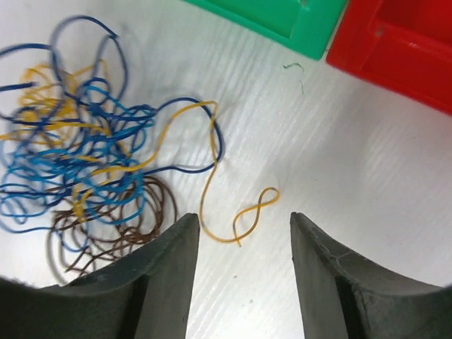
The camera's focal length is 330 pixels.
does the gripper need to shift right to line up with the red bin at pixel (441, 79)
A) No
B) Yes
B
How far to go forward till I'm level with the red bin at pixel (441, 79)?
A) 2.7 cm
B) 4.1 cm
A
